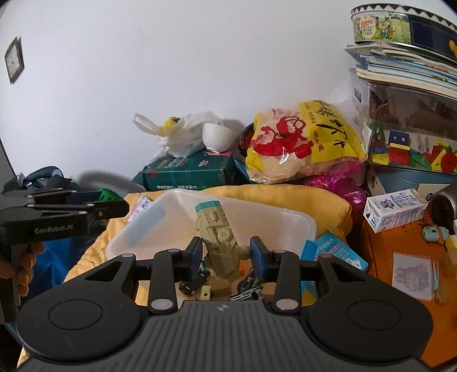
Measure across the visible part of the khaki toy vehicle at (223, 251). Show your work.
Physical size ≈ 5.6 cm
Opposite edges: (210, 200), (232, 281)
Size in the image = sqrt((232 - 210)^2 + (281 - 200)^2) = 84 px
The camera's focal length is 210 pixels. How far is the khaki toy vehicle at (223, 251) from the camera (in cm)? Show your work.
Depth = focal length * physical size / size in the image = 210 * 5.6 / 84 = 14.0 cm
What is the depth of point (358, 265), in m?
0.265
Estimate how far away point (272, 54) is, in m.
0.485
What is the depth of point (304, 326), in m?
0.047
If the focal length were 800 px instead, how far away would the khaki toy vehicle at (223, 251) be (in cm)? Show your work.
Depth = focal length * physical size / size in the image = 800 * 5.6 / 84 = 53.3 cm
